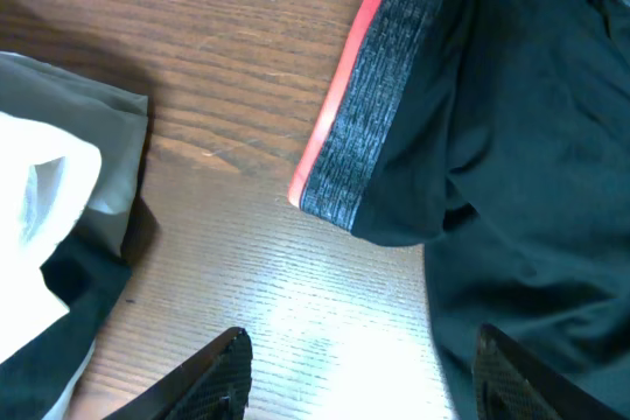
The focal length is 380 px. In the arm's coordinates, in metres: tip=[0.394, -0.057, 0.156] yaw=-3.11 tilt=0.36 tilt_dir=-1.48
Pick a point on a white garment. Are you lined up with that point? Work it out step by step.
White garment: at (37, 163)
Going straight down, the gripper lands at: (356, 239)
Error right in the picture ~ -0.152 m
Error up in the picture ~ 0.046 m
Picture right, in the arm's axes = (cos(yaw), sin(yaw)) = (cos(-3.11), sin(-3.11)) = (-1.000, -0.032)
Picture up, in the arm's axes = (-sin(yaw), cos(yaw)) = (0.032, -1.000)
Move = error right * picture right + error up * picture up = -0.152 * (-1.000, -0.032) + 0.046 * (0.032, -1.000) = (0.153, -0.041) m
Goal = tip + move = (0.394, -0.057) + (0.153, -0.041) = (0.547, -0.098) m
Length of the move = sqrt(0.153**2 + (-0.041)**2) = 0.158 m
Lined up (within 0.02 m)? 0.158 >= 0.02, so no
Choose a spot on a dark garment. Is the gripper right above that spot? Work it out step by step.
Dark garment: at (548, 161)
Going straight down, the gripper lands at: (356, 239)
Error right in the picture ~ 0.121 m
Error up in the picture ~ 0.052 m
Picture right, in the arm's axes = (cos(yaw), sin(yaw)) = (cos(-3.11), sin(-3.11)) = (-1.000, -0.032)
Picture up, in the arm's axes = (-sin(yaw), cos(yaw)) = (0.032, -1.000)
Move = error right * picture right + error up * picture up = 0.121 * (-1.000, -0.032) + 0.052 * (0.032, -1.000) = (-0.119, -0.056) m
Goal = tip + move = (0.394, -0.057) + (-0.119, -0.056) = (0.275, -0.113) m
Length of the move = sqrt((-0.119)**2 + (-0.056)**2) = 0.132 m
Lined up (within 0.02 m)? 0.132 >= 0.02, so no
